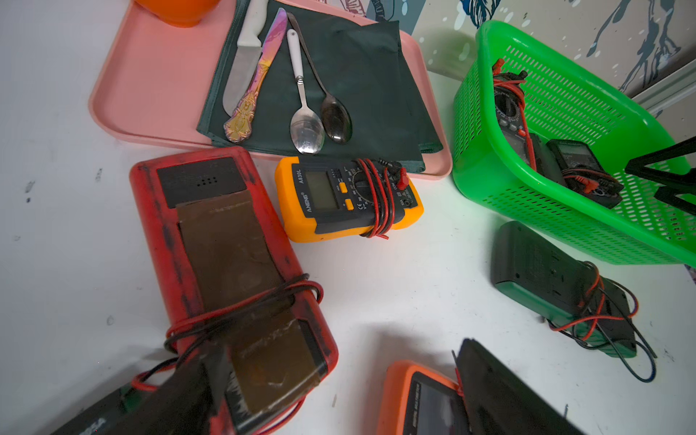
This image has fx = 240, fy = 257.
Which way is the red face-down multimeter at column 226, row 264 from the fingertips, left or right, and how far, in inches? Best guess: 3.1 inches left.
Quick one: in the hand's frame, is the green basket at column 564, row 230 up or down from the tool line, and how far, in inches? Move 2.8 inches down.
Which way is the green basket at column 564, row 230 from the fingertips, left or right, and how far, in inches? Best guess: 11.1 inches right.
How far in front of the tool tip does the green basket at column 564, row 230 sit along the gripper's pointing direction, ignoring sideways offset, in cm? 20.6 centimeters.
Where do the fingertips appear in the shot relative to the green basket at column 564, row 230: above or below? In the shot, the fingertips are below the green basket at column 564, row 230.
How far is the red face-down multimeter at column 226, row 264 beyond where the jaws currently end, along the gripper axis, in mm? Approximately 71 millimeters.
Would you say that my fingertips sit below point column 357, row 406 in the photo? No.
